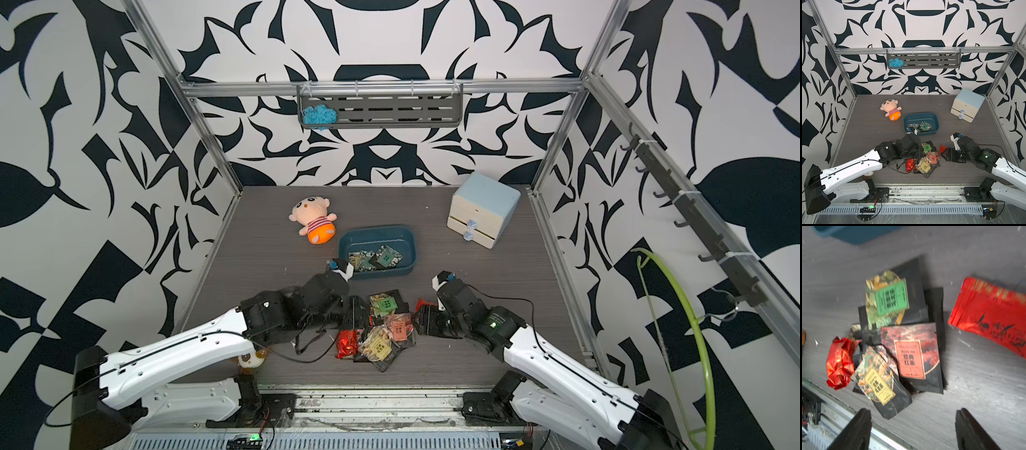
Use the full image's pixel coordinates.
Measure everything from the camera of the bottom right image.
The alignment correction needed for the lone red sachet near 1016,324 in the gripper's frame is nine centimetres right and three centimetres up.
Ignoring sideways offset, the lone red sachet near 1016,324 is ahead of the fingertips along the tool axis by seven centimetres.
